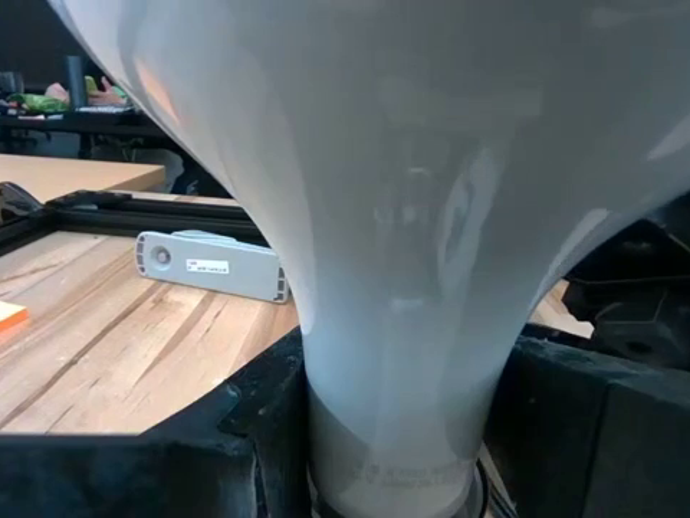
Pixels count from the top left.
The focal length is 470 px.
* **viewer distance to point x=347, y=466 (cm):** 7.7
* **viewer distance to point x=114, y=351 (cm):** 26.2
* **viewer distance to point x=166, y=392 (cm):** 23.3
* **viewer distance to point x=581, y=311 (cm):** 17.1
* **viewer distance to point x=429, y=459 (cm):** 7.5
